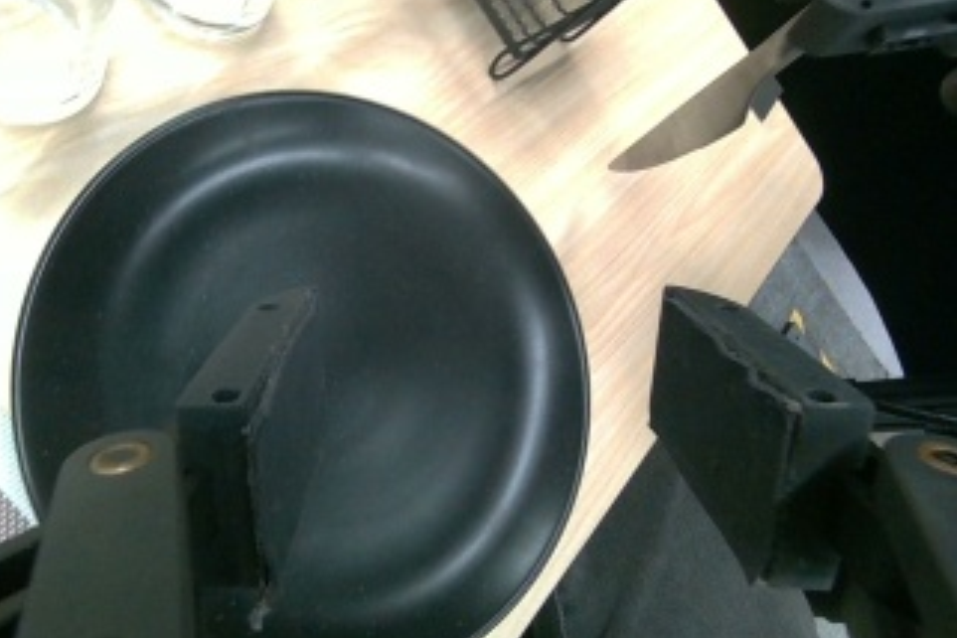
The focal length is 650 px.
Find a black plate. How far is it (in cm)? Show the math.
Position in the image: (287, 192)
Opposite edges: (70, 214), (562, 524)
Size in the image = sqrt((562 - 70)^2 + (524 - 214)^2) = 582 px
True size: about 20.9 cm
Depth = focal length * true size / size in the image = 650 * 20.9 / 582 = 23.3 cm
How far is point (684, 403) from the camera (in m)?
0.090
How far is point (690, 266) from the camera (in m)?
0.389
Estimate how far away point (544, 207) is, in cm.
34.2
